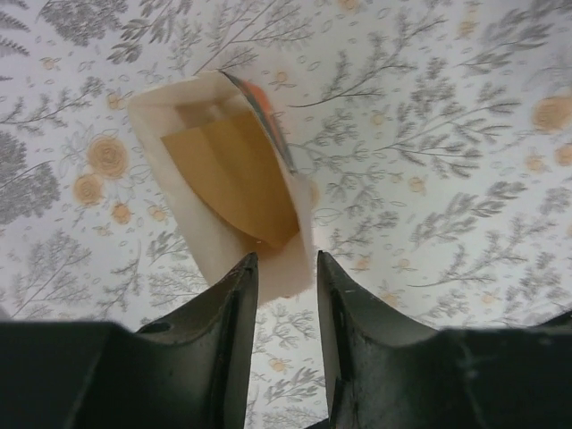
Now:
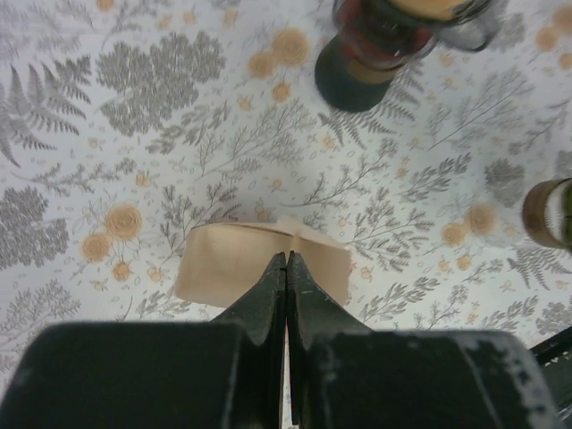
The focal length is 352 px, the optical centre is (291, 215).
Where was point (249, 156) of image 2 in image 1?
[239, 44]
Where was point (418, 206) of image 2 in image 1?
[494, 79]
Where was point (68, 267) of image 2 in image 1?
[67, 215]
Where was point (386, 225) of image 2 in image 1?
[444, 114]
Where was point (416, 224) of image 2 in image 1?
[491, 107]
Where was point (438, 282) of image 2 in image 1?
[524, 187]
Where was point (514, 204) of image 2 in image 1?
out of view
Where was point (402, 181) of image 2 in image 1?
[468, 42]
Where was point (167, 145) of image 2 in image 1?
[132, 49]
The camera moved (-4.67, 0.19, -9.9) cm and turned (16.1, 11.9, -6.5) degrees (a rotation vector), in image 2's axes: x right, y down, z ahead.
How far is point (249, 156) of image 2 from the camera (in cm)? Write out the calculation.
In image 1: (239, 44)
Lens distortion: small
Corrected for the turn = (239, 44) rotated by (-16.1, -11.9, 6.5) degrees = (183, 141)
Shift in x = 183 - 249 = -66 px
Pixels from centre = 183 - 291 = -108 px
Depth = (focal length × move right - pixels from centre × move ahead) / shift = (352 × (-4.67) - (-108) × (-9.9)) / (-66) = (-1643.84 - 1069.2) / (-66) = -2713.04 / (-66) = 41.1 cm
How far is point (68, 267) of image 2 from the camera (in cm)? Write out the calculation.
In image 1: (67, 215)
Lens distortion: small
Corrected for the turn = (67, 215) rotated by (-16.1, -11.9, 6.5) degrees = (-68, 290)
Shift in x = -68 - 68 = -136 px
Pixels from centre = -68 - 291 = -359 px
Depth = (focal length × move right - pixels from centre × move ahead) / shift = (352 × (-4.67) - (-359) × (-9.9)) / (-136) = (-1643.84 - 3554.1) / (-136) = -5197.94 / (-136) = 38.2 cm
